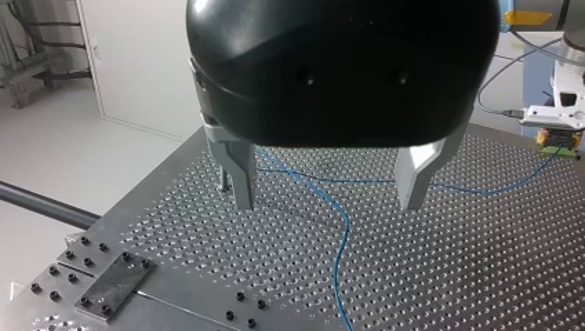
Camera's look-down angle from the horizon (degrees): 36°
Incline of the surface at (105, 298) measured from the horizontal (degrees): 3°
